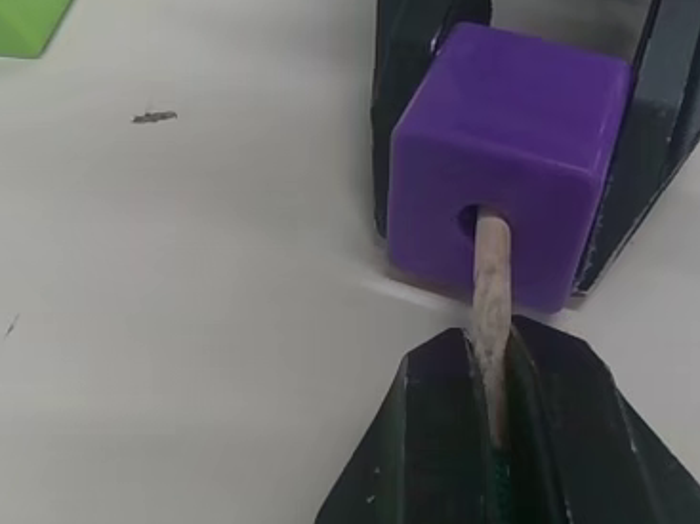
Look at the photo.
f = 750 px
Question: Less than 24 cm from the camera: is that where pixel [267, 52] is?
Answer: yep

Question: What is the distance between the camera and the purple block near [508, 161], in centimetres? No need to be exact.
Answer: 10 cm.

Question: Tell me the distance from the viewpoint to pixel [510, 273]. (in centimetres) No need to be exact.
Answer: The depth is 10 cm.

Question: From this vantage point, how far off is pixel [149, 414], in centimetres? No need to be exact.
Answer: About 10 cm.

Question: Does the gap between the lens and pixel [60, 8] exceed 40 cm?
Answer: nope

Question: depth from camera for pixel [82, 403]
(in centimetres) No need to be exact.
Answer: Estimated at 10 cm.

